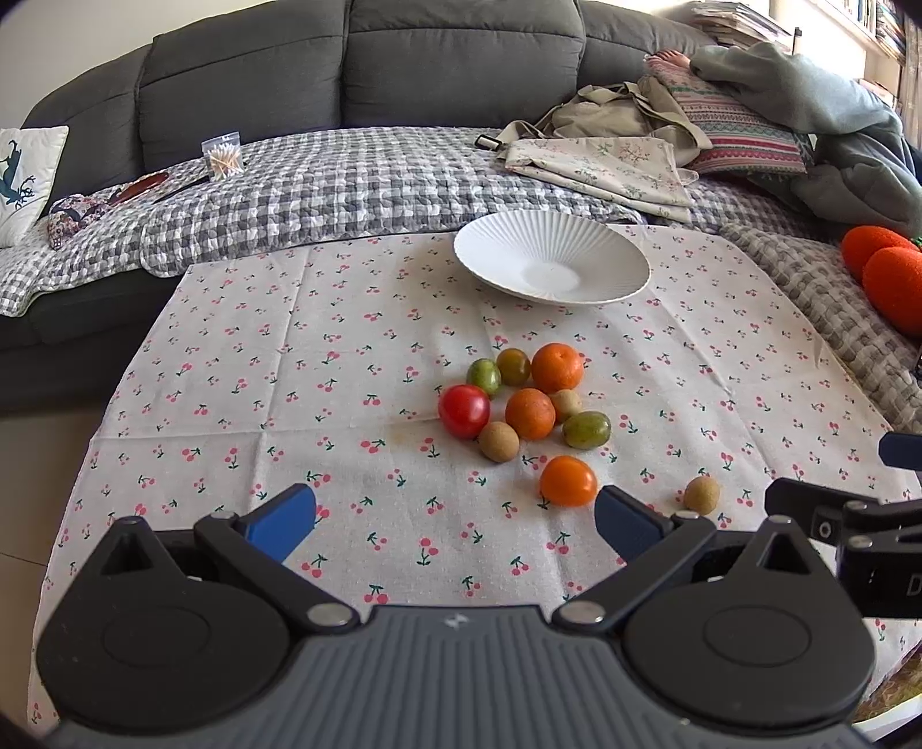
If the robot shifts sideways to the camera's left, does it go toward or away from the lone tan fruit at (x=702, y=494)?
[A] toward
[B] away from
B
Pushing it toward the image centre, which direction does the lone tan fruit at (x=702, y=494) go: right or left?
[A] left
[B] right
A
